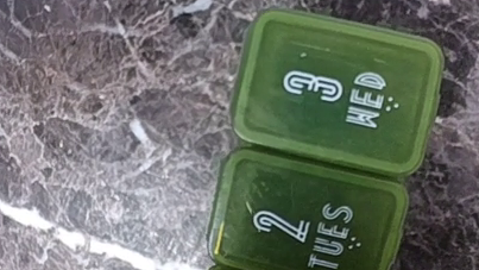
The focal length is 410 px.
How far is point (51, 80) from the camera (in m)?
0.119
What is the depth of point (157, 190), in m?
0.113
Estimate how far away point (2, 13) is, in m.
0.123
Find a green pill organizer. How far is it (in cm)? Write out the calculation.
Location: (303, 223)
Edges: (214, 204), (398, 243)
Apparent size = √((398 - 214)² + (243 - 204)²) = 188 px
Real size ≈ 4.0 cm
Distance = focal length · real size / apparent size = 410 · 4.0 / 188 = 8.7 cm
